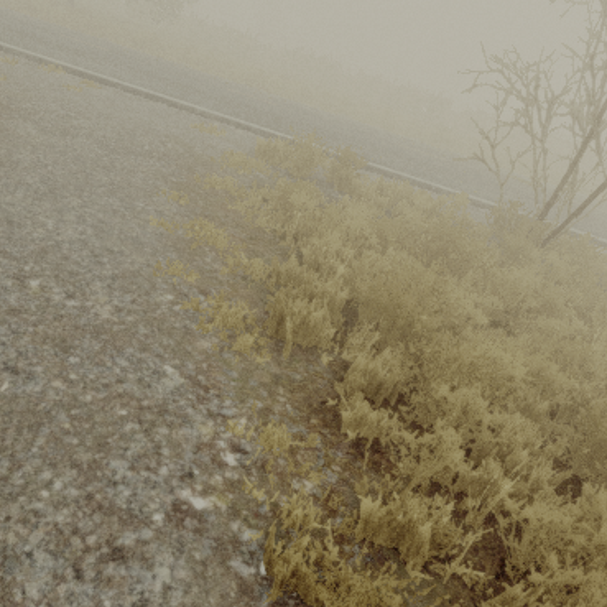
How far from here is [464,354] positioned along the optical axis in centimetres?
395

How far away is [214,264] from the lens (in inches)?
215

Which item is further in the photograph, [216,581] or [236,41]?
[236,41]

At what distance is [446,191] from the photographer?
11.7m

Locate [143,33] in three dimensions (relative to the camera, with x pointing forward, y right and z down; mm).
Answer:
(19441, -6312, -10635)

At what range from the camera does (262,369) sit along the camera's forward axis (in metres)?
4.12

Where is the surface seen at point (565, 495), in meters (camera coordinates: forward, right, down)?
(4.10, 1.83, 1.35)

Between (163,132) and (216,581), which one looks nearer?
(216,581)

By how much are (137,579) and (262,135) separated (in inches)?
396

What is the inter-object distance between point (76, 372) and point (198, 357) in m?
0.92

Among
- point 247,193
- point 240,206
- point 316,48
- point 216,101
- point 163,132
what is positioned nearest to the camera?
point 240,206

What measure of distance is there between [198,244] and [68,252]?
1.47m

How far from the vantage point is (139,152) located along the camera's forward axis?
7832 mm

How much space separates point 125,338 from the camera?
12.6 ft

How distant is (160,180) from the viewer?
7.22 metres

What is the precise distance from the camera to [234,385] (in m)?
3.82

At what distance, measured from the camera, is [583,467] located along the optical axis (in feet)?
14.2

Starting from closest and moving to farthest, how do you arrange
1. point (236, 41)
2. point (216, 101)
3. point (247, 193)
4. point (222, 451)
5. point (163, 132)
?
point (222, 451)
point (247, 193)
point (163, 132)
point (216, 101)
point (236, 41)

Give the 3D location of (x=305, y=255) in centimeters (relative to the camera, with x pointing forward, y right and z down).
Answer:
(592, -1, -55)

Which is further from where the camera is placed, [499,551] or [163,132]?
[163,132]

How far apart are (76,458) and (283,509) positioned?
1158mm

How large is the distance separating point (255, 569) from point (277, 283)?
3.25 meters
